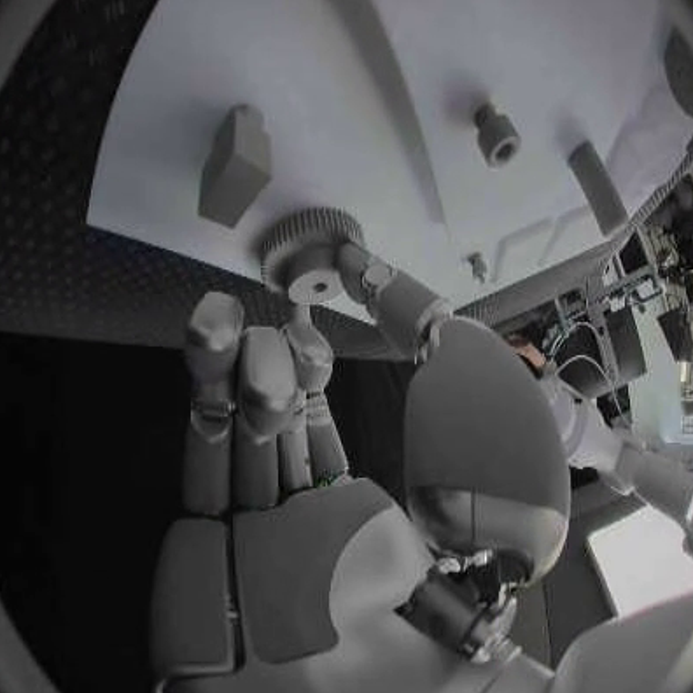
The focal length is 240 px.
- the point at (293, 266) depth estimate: 4.6 inches.
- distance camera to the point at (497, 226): 5.8 inches.
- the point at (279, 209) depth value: 3.9 inches.
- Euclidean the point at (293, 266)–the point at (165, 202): 2.6 inches.
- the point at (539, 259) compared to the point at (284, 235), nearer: The point at (284, 235).
